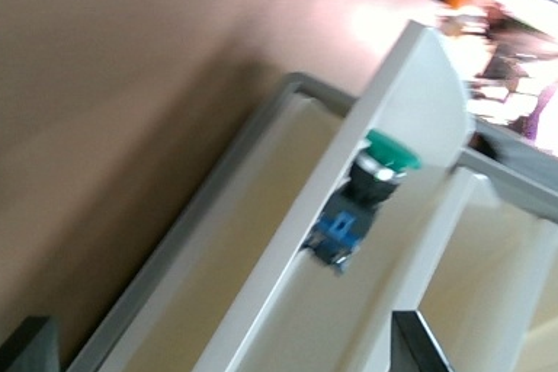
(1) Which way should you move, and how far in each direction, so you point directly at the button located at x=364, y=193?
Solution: 68 mm to the right / 1 mm up
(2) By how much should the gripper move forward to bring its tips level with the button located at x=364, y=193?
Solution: about 163 mm
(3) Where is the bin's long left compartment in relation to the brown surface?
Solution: The compartment is next to the brown surface, to the right of it.
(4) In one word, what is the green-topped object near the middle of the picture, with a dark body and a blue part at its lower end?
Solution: Button
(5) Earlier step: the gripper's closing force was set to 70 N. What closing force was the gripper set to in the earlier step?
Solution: 70 N
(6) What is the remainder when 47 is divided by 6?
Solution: The remainder is 5
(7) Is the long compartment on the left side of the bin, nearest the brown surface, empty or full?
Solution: The compartment on the left looks empty.
